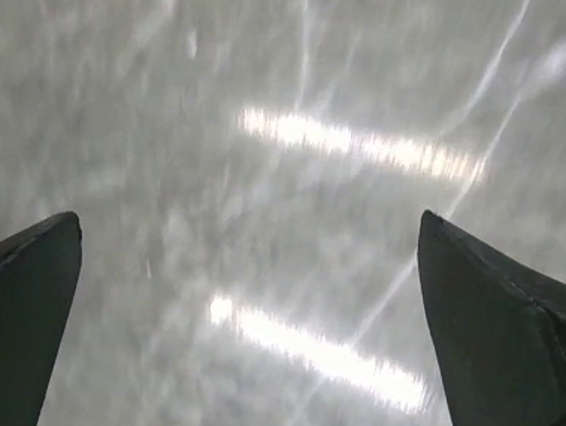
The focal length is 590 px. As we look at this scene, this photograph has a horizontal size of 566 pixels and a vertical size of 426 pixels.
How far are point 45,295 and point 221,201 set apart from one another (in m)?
0.261

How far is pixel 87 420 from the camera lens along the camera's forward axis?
0.432 metres

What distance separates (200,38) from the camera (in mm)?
401

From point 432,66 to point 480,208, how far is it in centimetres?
8.2

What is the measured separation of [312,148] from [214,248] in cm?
9.4

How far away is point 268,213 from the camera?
0.367 m

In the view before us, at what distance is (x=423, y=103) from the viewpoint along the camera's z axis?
0.322 m

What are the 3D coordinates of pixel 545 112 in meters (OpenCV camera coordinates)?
(0.131, -0.050, 0.292)

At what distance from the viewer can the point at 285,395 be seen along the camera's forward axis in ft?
1.165

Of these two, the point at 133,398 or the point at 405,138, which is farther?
the point at 133,398

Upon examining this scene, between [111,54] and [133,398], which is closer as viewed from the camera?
[133,398]

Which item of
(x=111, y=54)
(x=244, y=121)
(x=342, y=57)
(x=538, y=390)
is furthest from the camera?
(x=111, y=54)

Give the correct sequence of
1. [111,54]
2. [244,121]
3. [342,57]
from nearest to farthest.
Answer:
[342,57]
[244,121]
[111,54]

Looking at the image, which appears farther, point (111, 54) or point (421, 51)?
point (111, 54)

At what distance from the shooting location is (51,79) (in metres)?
0.477

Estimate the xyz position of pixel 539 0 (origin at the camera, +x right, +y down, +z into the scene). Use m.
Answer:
(0.132, -0.109, 0.294)

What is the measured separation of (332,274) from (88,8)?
0.979ft

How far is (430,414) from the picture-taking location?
31.3 cm

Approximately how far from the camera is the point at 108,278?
431 mm

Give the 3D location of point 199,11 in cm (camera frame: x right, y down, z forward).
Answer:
(-6.0, -14.3, 40.3)

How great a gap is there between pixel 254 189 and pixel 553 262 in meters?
0.175

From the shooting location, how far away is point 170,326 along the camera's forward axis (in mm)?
399
